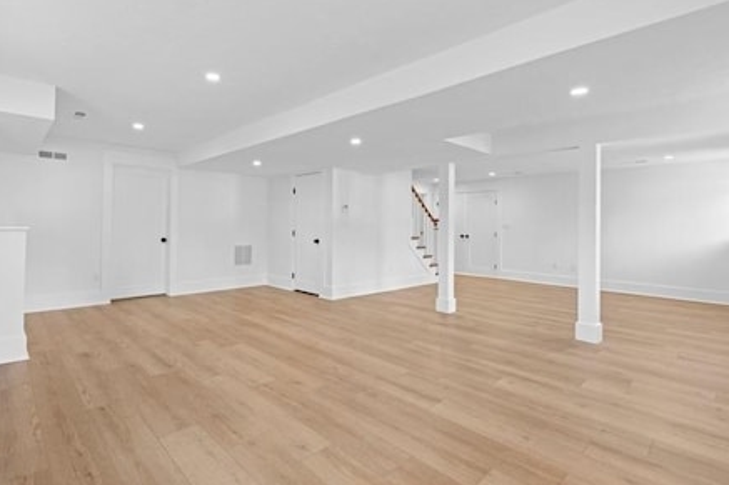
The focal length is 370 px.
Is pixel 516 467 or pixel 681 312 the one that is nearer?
pixel 516 467

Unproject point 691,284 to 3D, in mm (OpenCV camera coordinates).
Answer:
(5539, 682, 7030)

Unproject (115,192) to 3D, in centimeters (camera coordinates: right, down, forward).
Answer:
(-411, -83, 562)

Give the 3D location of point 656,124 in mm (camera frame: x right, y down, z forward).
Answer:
(2970, -1246, 4111)

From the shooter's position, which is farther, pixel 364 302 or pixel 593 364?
pixel 364 302

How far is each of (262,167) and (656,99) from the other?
5.30 meters

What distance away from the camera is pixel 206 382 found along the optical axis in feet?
9.29

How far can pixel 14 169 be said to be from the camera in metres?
4.59

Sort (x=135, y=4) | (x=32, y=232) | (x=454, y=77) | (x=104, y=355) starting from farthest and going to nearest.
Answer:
(x=32, y=232) → (x=104, y=355) → (x=454, y=77) → (x=135, y=4)

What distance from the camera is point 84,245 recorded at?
17.3 feet

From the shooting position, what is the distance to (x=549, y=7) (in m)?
2.20

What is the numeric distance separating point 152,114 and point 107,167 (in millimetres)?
2211

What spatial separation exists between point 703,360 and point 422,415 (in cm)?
315

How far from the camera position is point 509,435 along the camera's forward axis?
92.0 inches

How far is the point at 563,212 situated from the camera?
27.4ft

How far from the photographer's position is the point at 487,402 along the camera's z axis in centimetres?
277

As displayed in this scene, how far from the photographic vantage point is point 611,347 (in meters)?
4.24

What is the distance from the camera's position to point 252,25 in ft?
7.48

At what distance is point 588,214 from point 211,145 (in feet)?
16.6

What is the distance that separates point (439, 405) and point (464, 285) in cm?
553

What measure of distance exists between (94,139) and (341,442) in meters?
5.57

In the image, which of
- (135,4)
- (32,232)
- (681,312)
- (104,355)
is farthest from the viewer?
(681,312)

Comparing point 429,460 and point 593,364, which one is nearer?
point 429,460
